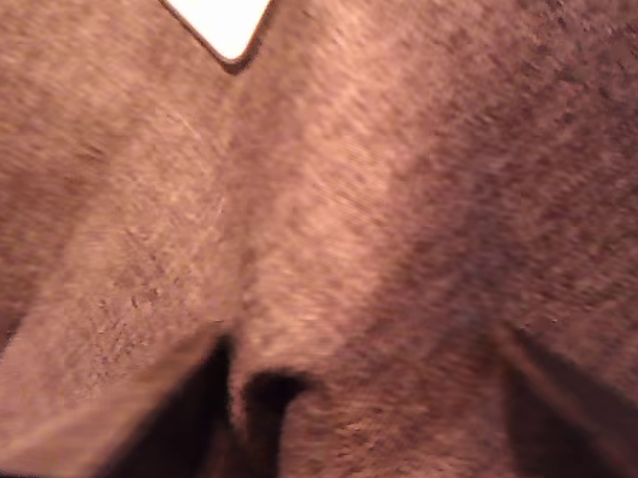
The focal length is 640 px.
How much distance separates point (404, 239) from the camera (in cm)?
12.1

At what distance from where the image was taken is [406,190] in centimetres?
12.1

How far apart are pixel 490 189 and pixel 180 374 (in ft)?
0.217

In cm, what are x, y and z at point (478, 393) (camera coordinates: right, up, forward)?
(3.1, -3.0, 12.5)

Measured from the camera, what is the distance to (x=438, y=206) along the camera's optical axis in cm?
12.2

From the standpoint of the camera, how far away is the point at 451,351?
0.124 meters

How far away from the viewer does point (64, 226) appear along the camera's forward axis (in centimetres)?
17.9

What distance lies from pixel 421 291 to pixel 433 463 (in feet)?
0.105

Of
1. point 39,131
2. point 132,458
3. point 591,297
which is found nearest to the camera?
point 132,458

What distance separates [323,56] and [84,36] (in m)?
0.077

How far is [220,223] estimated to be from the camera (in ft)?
0.475

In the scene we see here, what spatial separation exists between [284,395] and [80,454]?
0.048 m

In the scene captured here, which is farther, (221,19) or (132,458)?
(221,19)

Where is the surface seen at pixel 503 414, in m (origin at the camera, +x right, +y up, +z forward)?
(0.034, -0.032, 0.120)

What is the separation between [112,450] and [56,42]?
125mm

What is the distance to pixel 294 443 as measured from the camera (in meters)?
0.129

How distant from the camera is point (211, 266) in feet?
0.471

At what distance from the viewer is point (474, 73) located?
0.403ft

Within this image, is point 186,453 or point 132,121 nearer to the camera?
point 186,453

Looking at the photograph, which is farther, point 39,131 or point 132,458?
point 39,131

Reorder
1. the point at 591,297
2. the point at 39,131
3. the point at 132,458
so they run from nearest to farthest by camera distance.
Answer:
the point at 132,458 → the point at 591,297 → the point at 39,131

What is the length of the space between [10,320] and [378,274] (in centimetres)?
12.4

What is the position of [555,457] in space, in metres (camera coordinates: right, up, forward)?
(0.036, -0.034, 0.100)
